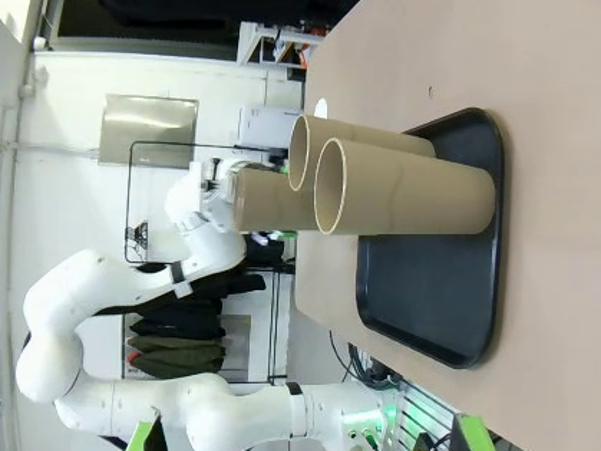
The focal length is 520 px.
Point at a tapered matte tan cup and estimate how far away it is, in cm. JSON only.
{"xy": [373, 190], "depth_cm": 42.0}
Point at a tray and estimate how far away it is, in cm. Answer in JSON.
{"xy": [425, 286], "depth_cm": 60.3}
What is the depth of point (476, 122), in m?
0.49
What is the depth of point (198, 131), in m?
4.09
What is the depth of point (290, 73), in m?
4.07
